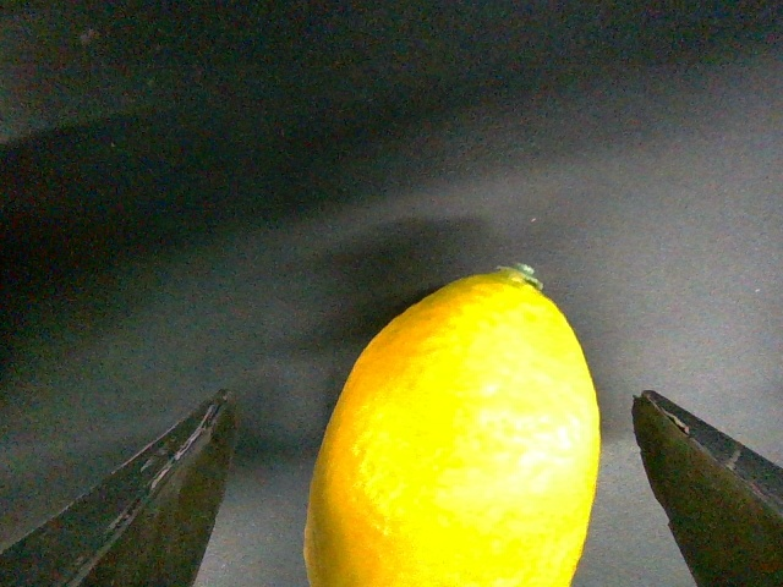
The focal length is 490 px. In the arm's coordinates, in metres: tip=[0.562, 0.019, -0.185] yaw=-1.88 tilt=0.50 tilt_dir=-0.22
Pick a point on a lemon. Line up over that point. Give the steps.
Lemon: pixel (460, 428)
Spot straight below the gripper: (429, 408)
Offset right in the picture ≈ 0.004 m
Offset up in the picture ≈ 0.002 m
Picture right, in the arm's axes = (cos(yaw), sin(yaw)) = (cos(-1.88), sin(-1.88)) = (-0.304, -0.953)
Picture up, in the arm's axes = (-sin(yaw), cos(yaw)) = (0.953, -0.304)
Move = offset right · picture right + offset up · picture up = 0.004 · (-0.304, -0.953) + 0.002 · (0.953, -0.304) = (0.001, -0.004) m
Target = tip + move = (0.562, 0.019) + (0.001, -0.004) = (0.563, 0.015) m
Distance to move = √(0.001² + (-0.004)²) = 0.004 m
Lined up before moving (within 0.02 m)? 0.004 < 0.02, so yes
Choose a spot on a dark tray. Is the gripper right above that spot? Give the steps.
Dark tray: pixel (368, 146)
Spot straight below the gripper: (429, 408)
Offset right in the picture ≈ -0.016 m
Offset up in the picture ≈ 0.060 m
Picture right, in the arm's axes = (cos(yaw), sin(yaw)) = (cos(-1.88), sin(-1.88)) = (-0.304, -0.953)
Picture up, in the arm's axes = (-sin(yaw), cos(yaw)) = (0.953, -0.304)
Move = offset right · picture right + offset up · picture up = -0.016 · (-0.304, -0.953) + 0.060 · (0.953, -0.304) = (0.062, -0.003) m
Target = tip + move = (0.562, 0.019) + (0.062, -0.003) = (0.624, 0.016) m
Distance to move = √(0.062² + (-0.003)²) = 0.062 m
Lined up (within 0.02 m)? 0.062 ≥ 0.02, so no
